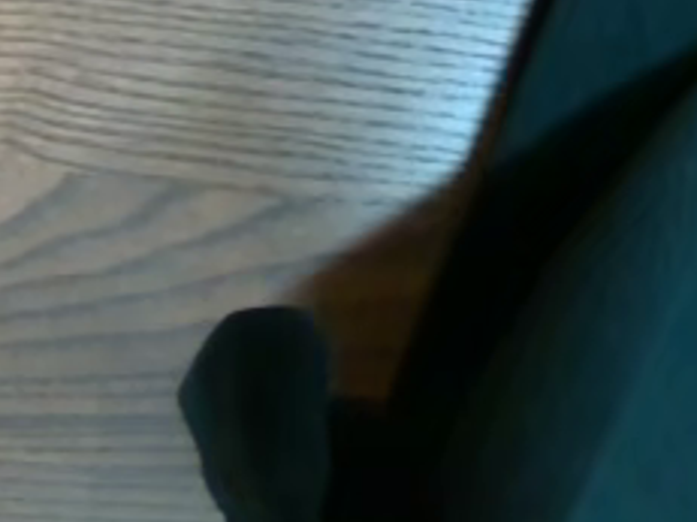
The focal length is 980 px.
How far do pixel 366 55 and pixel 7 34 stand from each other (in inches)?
4.17

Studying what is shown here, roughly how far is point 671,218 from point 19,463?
0.685ft

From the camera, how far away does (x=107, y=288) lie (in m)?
0.293

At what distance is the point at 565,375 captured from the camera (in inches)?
11.50

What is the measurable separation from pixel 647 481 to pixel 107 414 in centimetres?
16.5

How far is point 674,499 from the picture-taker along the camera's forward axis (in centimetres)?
29.9

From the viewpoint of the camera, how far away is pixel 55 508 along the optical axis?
301mm

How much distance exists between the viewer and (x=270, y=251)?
292 millimetres

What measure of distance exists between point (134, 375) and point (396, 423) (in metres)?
0.081

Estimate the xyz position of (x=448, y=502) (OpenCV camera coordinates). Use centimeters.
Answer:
(3.0, 7.3, 30.0)

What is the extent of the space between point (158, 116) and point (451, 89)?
8.6cm

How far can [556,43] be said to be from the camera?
0.284m

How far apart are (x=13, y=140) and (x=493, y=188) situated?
0.143m

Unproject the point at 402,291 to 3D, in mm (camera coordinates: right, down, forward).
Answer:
(16, 9, 293)

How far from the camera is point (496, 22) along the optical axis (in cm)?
28.4

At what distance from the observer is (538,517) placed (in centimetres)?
29.9

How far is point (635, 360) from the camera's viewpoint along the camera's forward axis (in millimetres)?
294

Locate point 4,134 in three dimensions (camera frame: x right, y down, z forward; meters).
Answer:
(-0.102, -0.038, 0.288)
